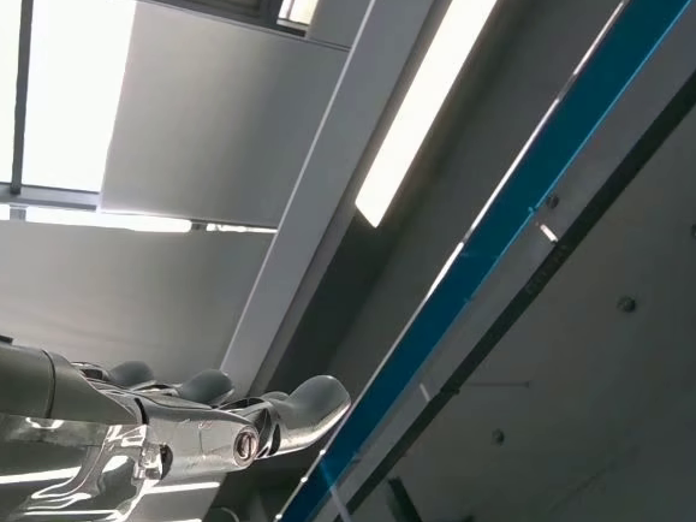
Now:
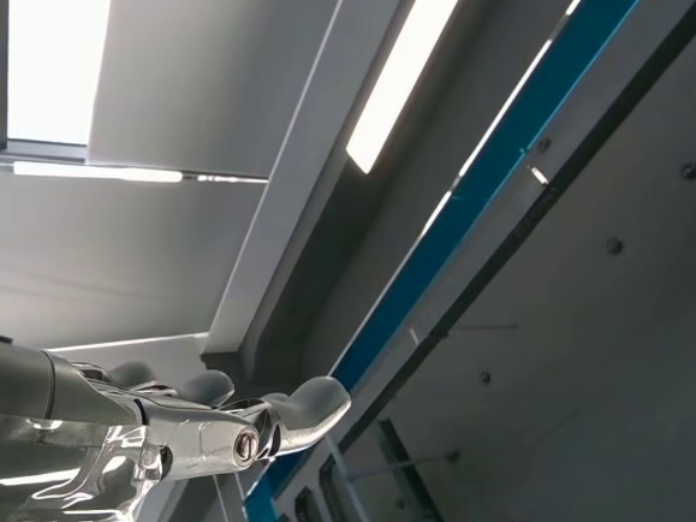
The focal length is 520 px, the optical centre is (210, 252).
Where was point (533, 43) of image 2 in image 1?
[541, 102]
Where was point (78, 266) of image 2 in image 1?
[85, 312]
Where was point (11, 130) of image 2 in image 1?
[25, 177]
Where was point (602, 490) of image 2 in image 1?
out of view
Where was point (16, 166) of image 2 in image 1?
[28, 212]
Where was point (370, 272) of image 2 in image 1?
[379, 324]
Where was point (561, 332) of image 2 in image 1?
[577, 392]
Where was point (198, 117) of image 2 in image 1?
[209, 168]
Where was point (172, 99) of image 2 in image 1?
[183, 150]
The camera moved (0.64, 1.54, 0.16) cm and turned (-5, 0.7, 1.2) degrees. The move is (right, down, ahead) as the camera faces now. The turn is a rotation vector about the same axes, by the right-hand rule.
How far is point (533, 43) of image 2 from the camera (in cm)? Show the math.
In image 1: (541, 102)
Lens distortion: small
Without the rotation = (541, 102) rotated by (5, -0.7, -1.2) degrees = (538, 46)
Shift in x = 538 - 533 = 5 px, too small to triangulate
Estimated depth ~ 199.5 cm
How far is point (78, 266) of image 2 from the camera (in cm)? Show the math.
In image 1: (85, 312)
Lens distortion: small
Without the rotation = (85, 312) rotated by (5, -0.7, -1.2) degrees = (80, 269)
Shift in y = 269 - 266 = 3 px, too small to triangulate
Estimated depth ~ 255.6 cm
